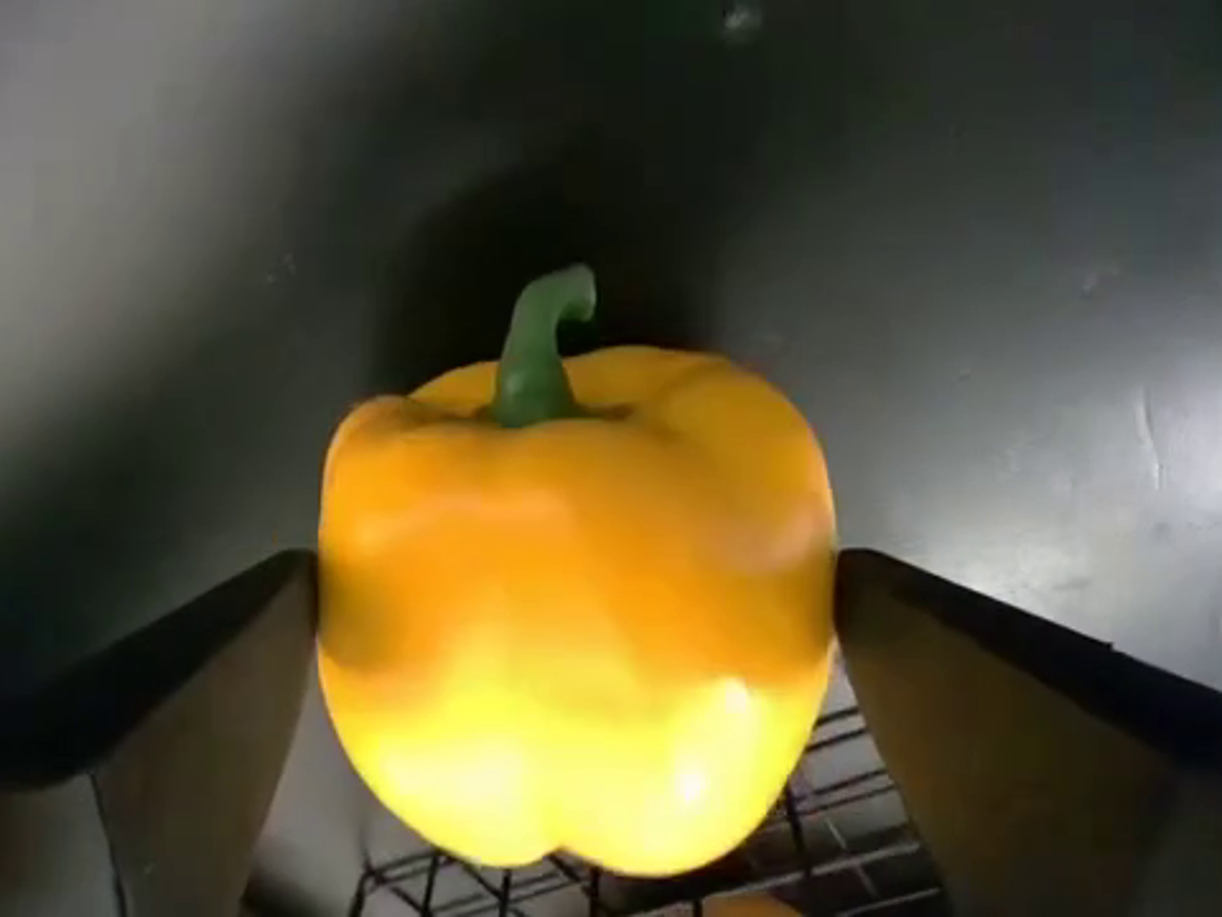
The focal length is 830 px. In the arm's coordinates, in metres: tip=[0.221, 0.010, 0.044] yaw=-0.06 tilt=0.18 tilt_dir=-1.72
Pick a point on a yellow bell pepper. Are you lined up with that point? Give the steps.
Yellow bell pepper: at (574, 612)
Going straight down, the gripper lands at: (600, 601)
Error right in the picture ≈ -0.003 m
Error up in the picture ≈ 0.008 m
Picture right, in the arm's axes = (cos(yaw), sin(yaw)) = (cos(-0.06), sin(-0.06)) = (0.998, -0.060)
Picture up, in the arm's axes = (-sin(yaw), cos(yaw)) = (0.060, 0.998)
Move = error right × picture right + error up × picture up = -0.003 × (0.998, -0.060) + 0.008 × (0.060, 0.998) = (-0.003, 0.008) m
New position = tip + move = (0.221, 0.010) + (-0.003, 0.008) = (0.218, 0.018) m
Distance to move = √((-0.003)² + 0.008²) = 0.009 m
Lined up (within 0.02 m)? 0.009 < 0.02, so yes
